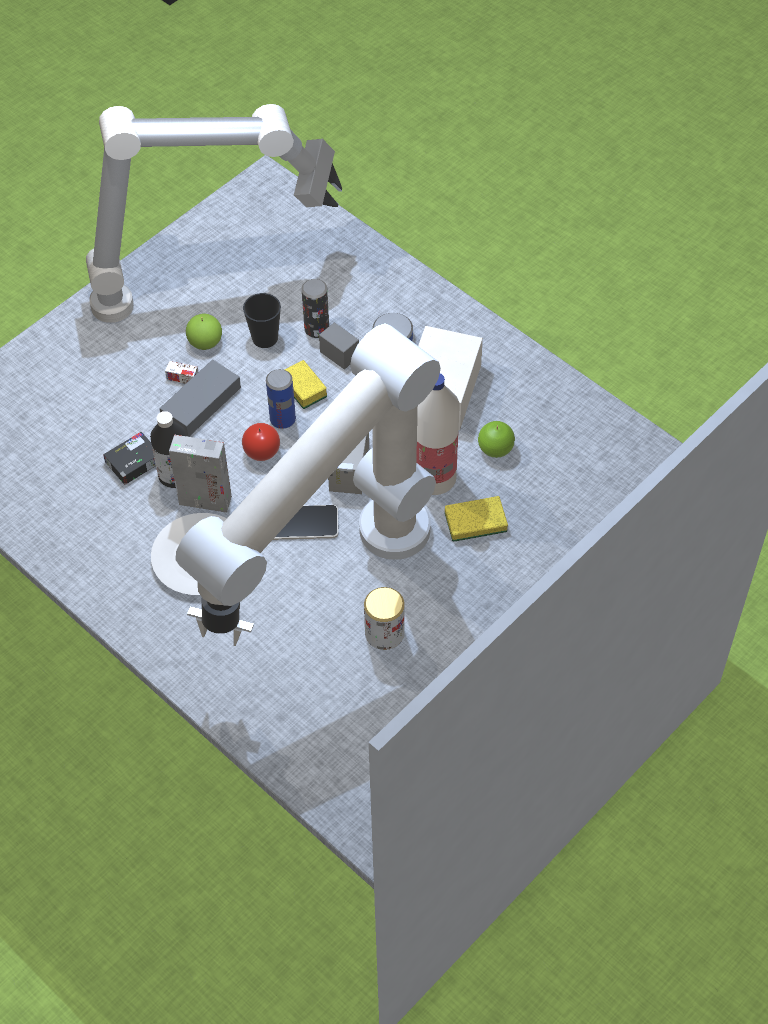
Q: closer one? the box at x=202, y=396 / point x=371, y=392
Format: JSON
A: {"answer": "point x=371, y=392"}
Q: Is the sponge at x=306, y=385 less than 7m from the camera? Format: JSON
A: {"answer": true}
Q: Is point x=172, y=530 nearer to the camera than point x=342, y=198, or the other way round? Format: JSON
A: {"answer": "point x=172, y=530"}
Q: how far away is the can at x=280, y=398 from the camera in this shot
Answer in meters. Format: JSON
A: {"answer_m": 3.43}
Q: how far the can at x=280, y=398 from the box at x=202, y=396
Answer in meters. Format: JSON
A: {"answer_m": 0.19}
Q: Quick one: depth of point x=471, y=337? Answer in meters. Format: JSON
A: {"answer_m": 3.53}
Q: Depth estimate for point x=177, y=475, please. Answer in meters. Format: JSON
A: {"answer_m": 3.33}
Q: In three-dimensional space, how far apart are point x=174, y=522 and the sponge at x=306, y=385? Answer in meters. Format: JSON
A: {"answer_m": 0.41}
